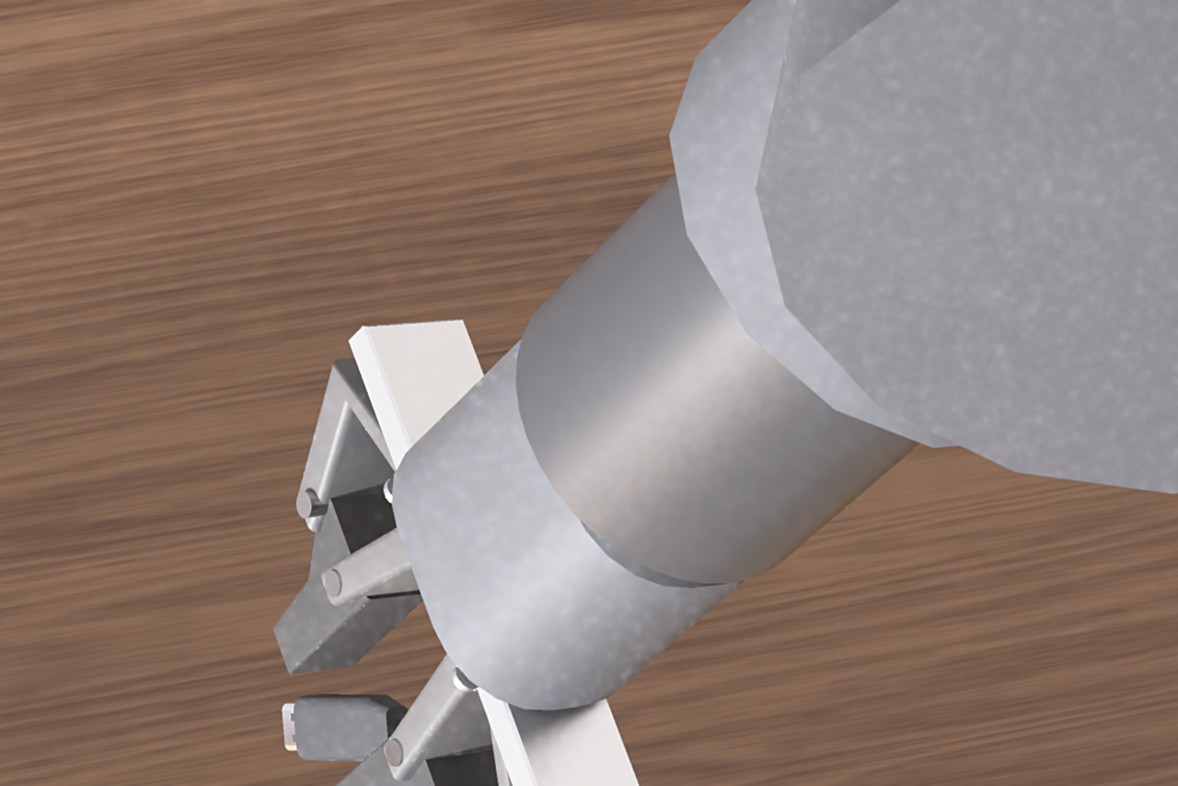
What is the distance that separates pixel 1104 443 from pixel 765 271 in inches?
2.26

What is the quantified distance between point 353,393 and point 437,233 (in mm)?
1541

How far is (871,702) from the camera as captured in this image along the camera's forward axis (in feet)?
7.25

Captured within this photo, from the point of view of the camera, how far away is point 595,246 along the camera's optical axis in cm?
239.8

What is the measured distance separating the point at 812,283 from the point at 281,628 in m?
0.22

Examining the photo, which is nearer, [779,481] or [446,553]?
[779,481]

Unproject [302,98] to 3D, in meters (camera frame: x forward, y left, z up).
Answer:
(2.464, 0.137, 0.140)

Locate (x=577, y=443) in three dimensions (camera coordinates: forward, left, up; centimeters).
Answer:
(78.6, 0.2, -0.8)

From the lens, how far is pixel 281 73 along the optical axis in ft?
8.12

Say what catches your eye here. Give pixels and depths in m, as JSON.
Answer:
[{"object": "plug", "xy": [340, 725], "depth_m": 0.883}]

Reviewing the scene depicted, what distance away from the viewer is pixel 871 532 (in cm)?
227.7

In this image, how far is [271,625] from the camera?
223.8 centimetres

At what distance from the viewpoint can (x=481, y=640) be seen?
2.701 ft

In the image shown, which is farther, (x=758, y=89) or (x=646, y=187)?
(x=646, y=187)

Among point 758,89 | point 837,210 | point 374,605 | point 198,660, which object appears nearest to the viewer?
point 837,210

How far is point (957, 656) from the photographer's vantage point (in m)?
2.23

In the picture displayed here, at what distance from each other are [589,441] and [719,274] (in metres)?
0.05

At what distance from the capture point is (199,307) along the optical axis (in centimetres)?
236.9
